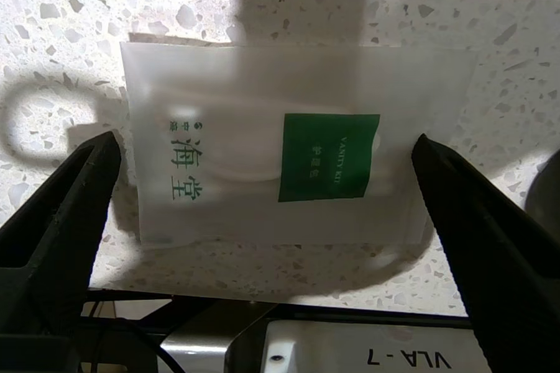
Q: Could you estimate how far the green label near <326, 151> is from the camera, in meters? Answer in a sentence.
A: In this image, the depth of the green label near <326, 151> is roughly 0.124 meters.
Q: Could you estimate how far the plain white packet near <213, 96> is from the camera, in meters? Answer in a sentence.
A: In this image, the depth of the plain white packet near <213, 96> is roughly 0.117 meters.
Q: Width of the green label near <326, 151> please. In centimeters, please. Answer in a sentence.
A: The breadth of the green label near <326, 151> is about 2.8 centimeters.
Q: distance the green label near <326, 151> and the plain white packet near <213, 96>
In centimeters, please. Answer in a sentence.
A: A straight line from the green label near <326, 151> to the plain white packet near <213, 96> would be 3.8 centimeters long.
